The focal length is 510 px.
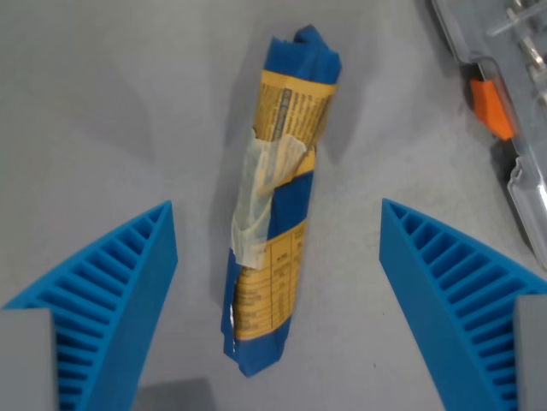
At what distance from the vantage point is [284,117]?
18.9 cm

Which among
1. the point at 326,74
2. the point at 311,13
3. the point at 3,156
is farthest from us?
the point at 3,156

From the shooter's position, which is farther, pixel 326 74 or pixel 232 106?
pixel 232 106

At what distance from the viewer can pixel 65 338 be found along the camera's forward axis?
95 mm

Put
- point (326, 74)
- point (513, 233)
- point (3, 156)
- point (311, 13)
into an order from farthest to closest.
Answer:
point (513, 233) → point (3, 156) → point (311, 13) → point (326, 74)

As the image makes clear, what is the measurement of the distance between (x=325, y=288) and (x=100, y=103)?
0.136 metres

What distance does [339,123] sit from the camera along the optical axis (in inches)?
8.94

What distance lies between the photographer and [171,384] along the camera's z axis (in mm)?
282

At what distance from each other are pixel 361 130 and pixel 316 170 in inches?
1.06

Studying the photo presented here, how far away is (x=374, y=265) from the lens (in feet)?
0.839

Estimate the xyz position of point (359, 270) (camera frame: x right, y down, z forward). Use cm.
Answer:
(4.1, 2.9, 25.7)

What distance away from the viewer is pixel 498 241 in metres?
0.252

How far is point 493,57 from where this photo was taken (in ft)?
0.644

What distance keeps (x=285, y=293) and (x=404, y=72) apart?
0.109 m

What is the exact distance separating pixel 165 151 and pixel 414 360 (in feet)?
0.561

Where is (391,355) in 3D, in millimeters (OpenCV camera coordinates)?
(62, 77, 278)

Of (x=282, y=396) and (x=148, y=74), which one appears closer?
(x=148, y=74)

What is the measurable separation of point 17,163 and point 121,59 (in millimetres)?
68

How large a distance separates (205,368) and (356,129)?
0.491 feet

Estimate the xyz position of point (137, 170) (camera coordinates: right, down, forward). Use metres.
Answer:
(-0.063, -0.018, 0.234)

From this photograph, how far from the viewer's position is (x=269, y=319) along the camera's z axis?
231 mm

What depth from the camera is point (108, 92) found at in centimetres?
21.9

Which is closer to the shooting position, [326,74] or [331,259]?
[326,74]
